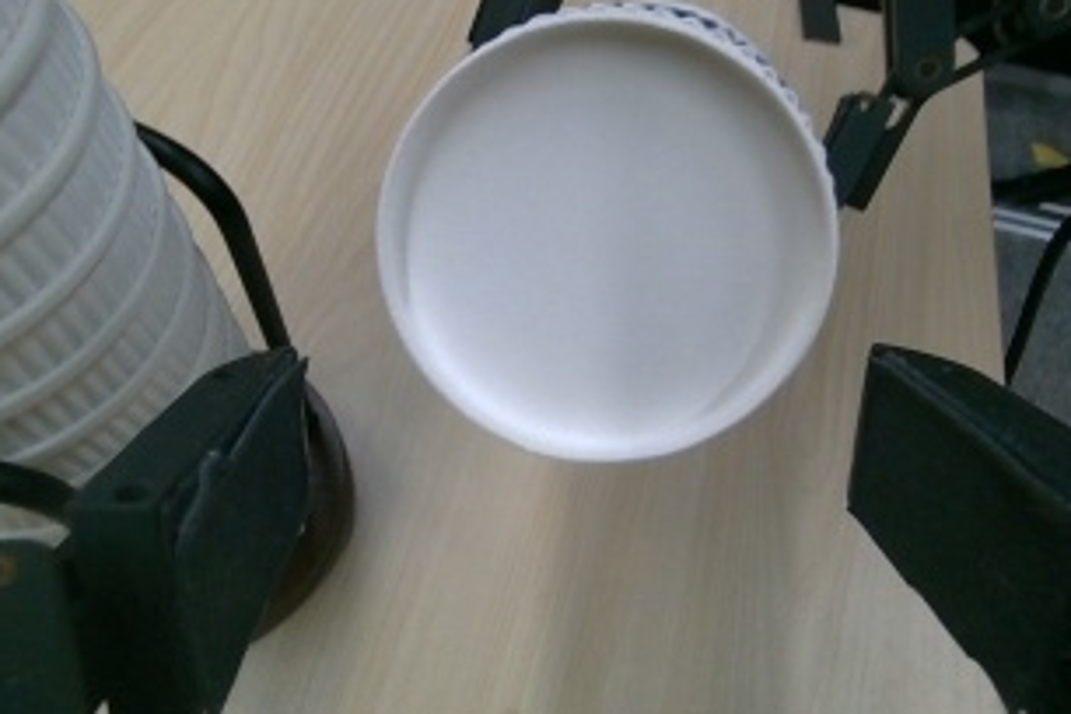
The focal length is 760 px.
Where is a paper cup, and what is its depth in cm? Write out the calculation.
Location: (607, 208)
Endpoints: (402, 337), (809, 134)
Apparent size = sqrt((809 - 402)^2 + (337 - 134)^2) = 455 px
Physical size ≈ 5.9 cm
Distance from the camera = focal length * physical size / apparent size = 760 * 5.9 / 455 = 9.9 cm
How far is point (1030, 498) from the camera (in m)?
0.067
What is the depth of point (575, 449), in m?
0.107
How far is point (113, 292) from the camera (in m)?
0.127
